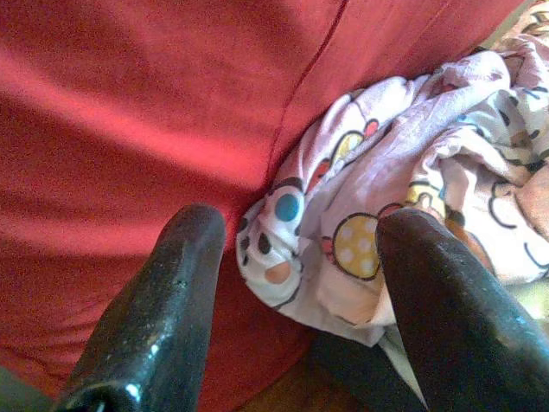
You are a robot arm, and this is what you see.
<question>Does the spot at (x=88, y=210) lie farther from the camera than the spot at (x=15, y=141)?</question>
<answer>Yes.</answer>
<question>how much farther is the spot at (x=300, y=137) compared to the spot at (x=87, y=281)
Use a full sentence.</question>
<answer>Along the optical axis, the spot at (x=300, y=137) lies beyond the spot at (x=87, y=281) by 134 millimeters.</answer>
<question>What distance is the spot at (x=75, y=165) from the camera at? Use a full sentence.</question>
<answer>The range from the camera to the spot at (x=75, y=165) is 156 millimeters.</answer>
